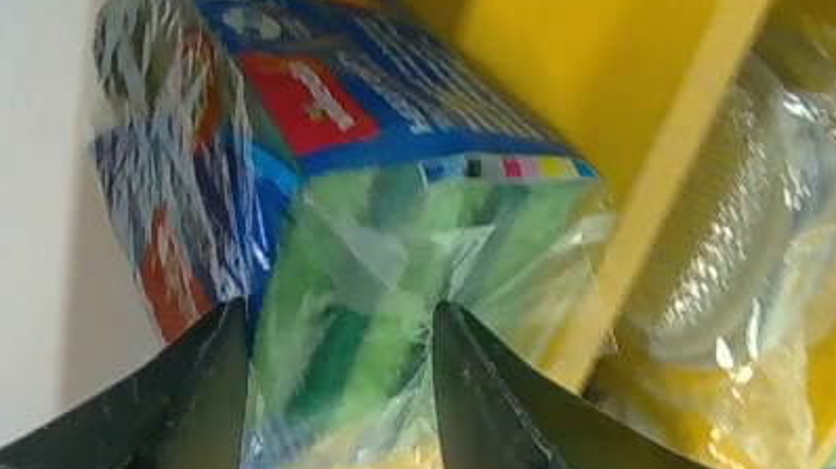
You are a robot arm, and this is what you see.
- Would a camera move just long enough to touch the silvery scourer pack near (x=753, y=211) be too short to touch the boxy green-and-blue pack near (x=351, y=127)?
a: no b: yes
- a
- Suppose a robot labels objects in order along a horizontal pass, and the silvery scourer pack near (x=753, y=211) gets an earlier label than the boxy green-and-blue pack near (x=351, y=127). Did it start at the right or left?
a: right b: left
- a
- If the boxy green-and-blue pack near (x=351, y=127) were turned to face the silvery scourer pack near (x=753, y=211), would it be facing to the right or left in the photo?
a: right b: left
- a
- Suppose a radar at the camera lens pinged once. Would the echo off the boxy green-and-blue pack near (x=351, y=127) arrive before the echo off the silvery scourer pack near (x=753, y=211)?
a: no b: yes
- b
